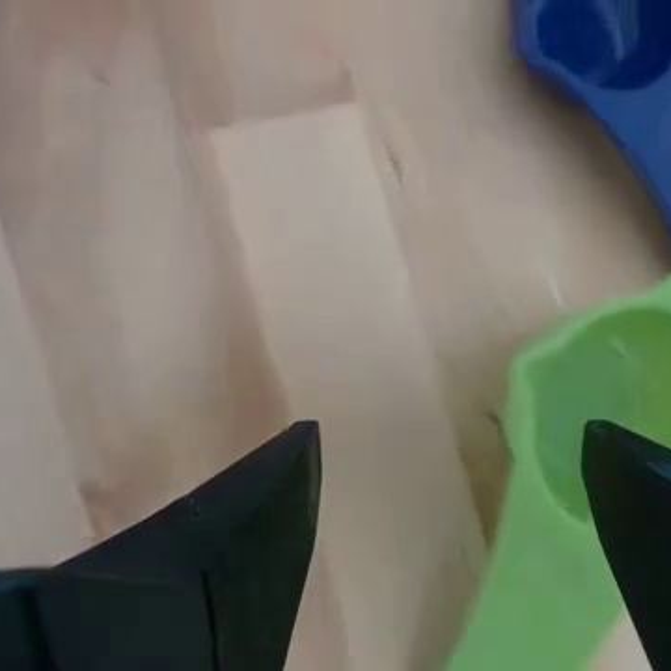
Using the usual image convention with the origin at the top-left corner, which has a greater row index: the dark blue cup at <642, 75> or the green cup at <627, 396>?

the green cup

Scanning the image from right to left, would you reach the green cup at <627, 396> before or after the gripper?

before

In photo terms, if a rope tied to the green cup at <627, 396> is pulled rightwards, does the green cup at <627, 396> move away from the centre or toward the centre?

away from the centre

